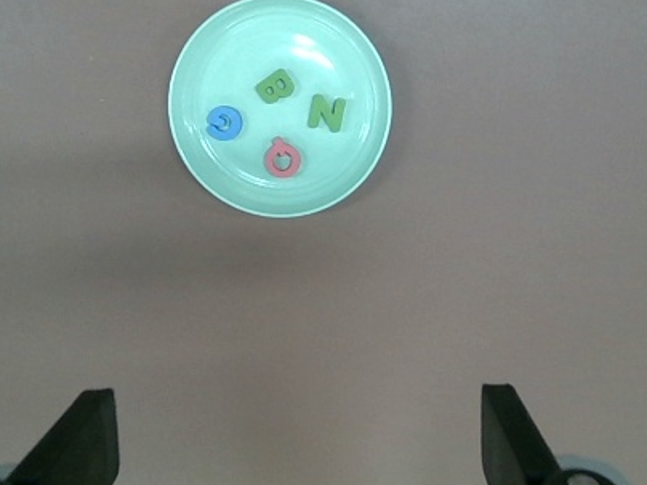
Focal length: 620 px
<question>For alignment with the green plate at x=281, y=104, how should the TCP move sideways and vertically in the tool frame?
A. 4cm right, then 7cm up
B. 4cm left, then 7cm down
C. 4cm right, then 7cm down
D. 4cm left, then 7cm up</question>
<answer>D</answer>
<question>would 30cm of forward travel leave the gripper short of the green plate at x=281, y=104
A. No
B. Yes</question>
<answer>B</answer>
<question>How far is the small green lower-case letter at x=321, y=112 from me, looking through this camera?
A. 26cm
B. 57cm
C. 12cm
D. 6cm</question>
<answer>B</answer>
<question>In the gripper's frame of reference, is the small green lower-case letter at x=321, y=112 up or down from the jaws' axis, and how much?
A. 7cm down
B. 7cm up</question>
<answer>B</answer>
